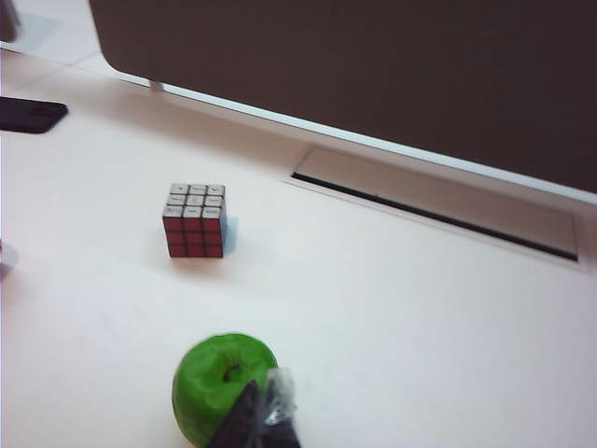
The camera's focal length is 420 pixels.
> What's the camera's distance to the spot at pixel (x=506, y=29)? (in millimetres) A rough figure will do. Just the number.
491
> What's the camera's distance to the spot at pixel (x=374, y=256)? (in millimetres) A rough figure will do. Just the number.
483
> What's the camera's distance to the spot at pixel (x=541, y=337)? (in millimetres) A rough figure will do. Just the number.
415
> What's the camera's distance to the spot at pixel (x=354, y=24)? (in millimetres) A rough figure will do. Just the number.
552
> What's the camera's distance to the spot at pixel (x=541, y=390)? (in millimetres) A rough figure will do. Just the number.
373
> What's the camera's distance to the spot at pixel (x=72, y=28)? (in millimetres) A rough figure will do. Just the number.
968
